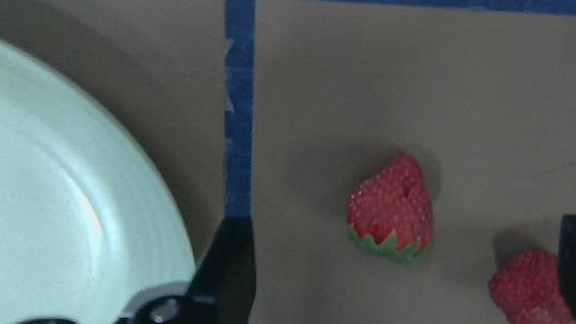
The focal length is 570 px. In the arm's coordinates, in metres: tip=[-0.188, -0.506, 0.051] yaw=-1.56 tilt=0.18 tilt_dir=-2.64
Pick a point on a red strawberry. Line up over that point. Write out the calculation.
Red strawberry: at (388, 209)
Where the gripper would land: (389, 165)
Gap right in the image ≈ -0.002 m
Gap up in the image ≈ -0.010 m
Image right, in the arm's axes = (cos(yaw), sin(yaw)) = (cos(-1.56), sin(-1.56)) = (0.011, -1.000)
Image up, in the arm's axes = (-sin(yaw), cos(yaw)) = (1.000, 0.011)
Move = gap right × image right + gap up × image up = -0.002 × (0.011, -1.000) + (-0.010) × (1.000, 0.011) = (-0.010, 0.002) m
New position = tip + move = (-0.188, -0.506) + (-0.010, 0.002) = (-0.198, -0.504) m
Length of the move = √((-0.010)² + 0.002²) = 0.010 m
Lined up before moving (within 0.02 m)? 0.010 < 0.02, so yes
